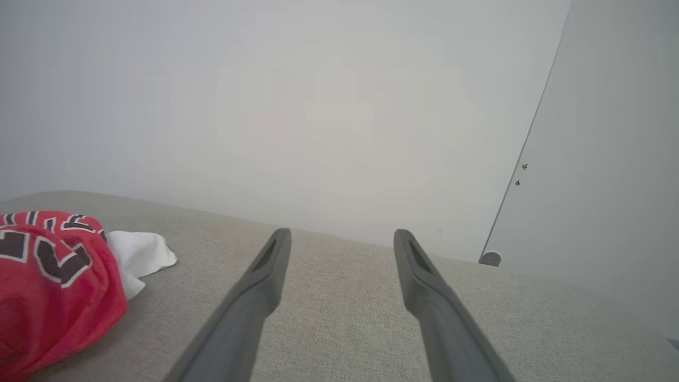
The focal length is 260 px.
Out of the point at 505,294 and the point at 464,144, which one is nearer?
the point at 505,294

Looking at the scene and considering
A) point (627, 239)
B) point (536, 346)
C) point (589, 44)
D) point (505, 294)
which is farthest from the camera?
point (627, 239)

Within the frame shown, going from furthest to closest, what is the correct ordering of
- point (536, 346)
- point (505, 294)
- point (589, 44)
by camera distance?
point (589, 44) → point (505, 294) → point (536, 346)

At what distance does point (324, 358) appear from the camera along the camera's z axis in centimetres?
22.2

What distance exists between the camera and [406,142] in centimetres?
52.4

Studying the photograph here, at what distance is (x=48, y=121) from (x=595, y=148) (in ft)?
4.130

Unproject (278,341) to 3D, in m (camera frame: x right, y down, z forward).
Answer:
(-0.053, 0.133, 0.232)

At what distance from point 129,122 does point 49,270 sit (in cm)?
57.5

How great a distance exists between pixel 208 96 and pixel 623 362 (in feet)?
2.453

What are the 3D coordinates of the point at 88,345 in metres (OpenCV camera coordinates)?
(-0.190, 0.117, 0.191)

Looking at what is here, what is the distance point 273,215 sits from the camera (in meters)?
0.641

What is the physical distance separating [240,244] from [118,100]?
0.526 m

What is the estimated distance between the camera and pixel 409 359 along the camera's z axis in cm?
23.0

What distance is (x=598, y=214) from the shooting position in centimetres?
51.2

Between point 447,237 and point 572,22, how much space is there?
0.438 metres

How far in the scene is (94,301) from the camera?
0.195 metres

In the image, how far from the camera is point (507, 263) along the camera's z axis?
1.902ft

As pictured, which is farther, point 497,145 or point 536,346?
point 497,145

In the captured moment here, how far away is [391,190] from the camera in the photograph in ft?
1.859

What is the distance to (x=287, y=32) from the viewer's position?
486mm

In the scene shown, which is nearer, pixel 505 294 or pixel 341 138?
pixel 505 294

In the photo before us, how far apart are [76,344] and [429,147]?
1.773ft

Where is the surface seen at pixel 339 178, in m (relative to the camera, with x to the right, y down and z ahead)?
(0.001, -0.028, 0.577)
